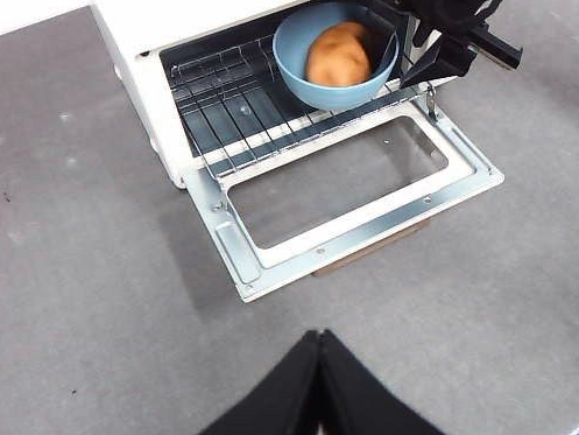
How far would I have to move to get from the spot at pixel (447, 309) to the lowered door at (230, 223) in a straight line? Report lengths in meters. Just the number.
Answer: 0.226
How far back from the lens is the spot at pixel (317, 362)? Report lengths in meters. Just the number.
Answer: 0.109
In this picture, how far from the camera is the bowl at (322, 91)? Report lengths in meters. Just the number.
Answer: 0.502
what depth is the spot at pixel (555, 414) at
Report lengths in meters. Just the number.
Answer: 0.441
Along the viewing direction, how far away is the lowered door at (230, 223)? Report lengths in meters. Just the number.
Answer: 0.514
